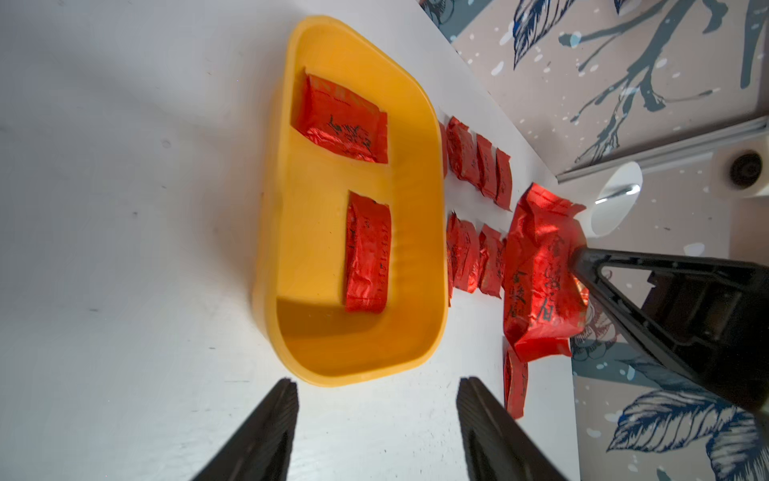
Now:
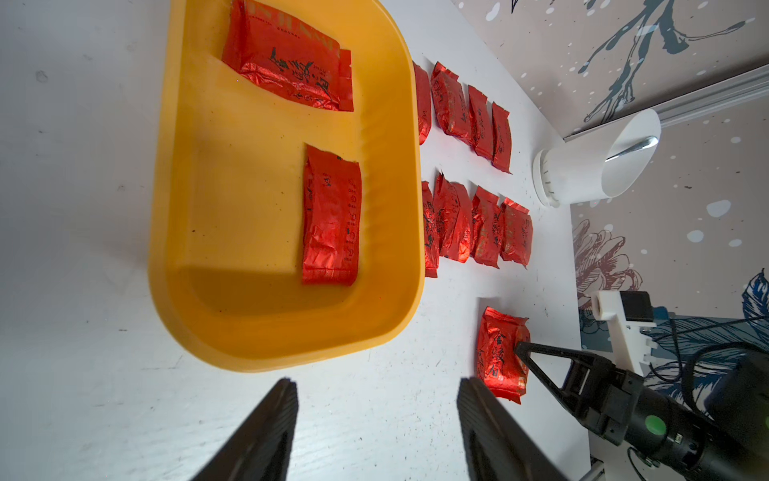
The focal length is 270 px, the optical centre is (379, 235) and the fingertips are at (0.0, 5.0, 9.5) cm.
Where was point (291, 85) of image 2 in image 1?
[342, 145]
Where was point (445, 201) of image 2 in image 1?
[458, 238]
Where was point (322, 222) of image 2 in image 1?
[362, 258]
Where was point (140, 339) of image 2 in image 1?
[223, 356]
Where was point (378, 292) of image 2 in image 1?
[405, 320]
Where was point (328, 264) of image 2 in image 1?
[365, 294]
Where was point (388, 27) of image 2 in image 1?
[419, 95]
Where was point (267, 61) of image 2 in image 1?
[326, 126]
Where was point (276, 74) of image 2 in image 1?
[332, 136]
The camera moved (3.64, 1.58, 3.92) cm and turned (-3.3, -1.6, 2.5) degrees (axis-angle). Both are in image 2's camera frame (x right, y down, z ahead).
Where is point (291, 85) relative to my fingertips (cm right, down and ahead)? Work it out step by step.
Match in image 1: (342, 145)
Lens distortion: small
Corrected for the turn = (342, 145) rotated by (3.3, 1.6, -2.5) degrees = (345, 129)
Shift in x = 345 - 291 = 54 px
Pixels from centre = 345 - 379 = -34 px
Depth = (focal length * move right - pixels from centre * move ahead) / shift = (270 * 3.64 - (-34) * 3.92) / 54 = (982.8 - (-133.28)) / 54 = 1116.08 / 54 = 20.7 cm
Right of the camera ≈ -6.8 cm
Down from the camera ≈ -10.7 cm
From the fingertips = (right, down, depth) - fingertips = (-6.8, -10.7, 20.7) - (0.0, 5.0, 9.5) = (-6.8, -15.7, 11.2) cm
Between the fingers? no
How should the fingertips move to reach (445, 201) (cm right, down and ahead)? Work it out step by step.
Match in image 1: (458, 238)
Lens distortion: small
Corrected for the turn = (458, 238) rotated by (3.3, 1.6, -2.5) degrees = (466, 219)
Shift in x = 466 - 445 = 21 px
Pixels from centre = 466 - 379 = 87 px
Depth = (focal length * move right - pixels from centre * move ahead) / shift = (270 * 3.64 - 87 * 3.92) / 21 = (982.8 - 341.04) / 21 = 641.76 / 21 = 30.6 cm
Right of the camera ≈ 7.5 cm
Down from the camera ≈ -3.6 cm
From the fingertips = (right, down, depth) - fingertips = (7.5, -3.6, 30.6) - (0.0, 5.0, 9.5) = (7.5, -8.6, 21.1) cm
Between the fingers? no
